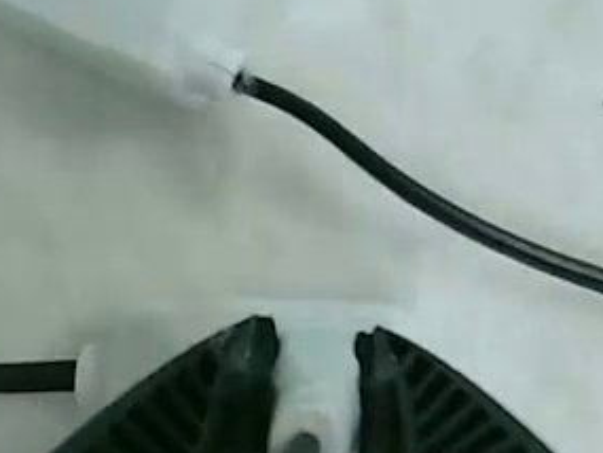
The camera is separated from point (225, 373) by one hundred nineteen millimetres.
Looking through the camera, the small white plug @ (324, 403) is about one hundred seventeen millimetres away.
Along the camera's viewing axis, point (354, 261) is one hundred sixty-three millimetres out.
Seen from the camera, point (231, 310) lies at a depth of one hundred sixty-two millimetres.
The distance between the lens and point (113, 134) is one hundred seventy-three millimetres.
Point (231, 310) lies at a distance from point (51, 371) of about thirty-three millimetres.
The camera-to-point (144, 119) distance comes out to one hundred seventy-two millimetres.
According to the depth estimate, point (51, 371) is one hundred sixty-seven millimetres from the camera.
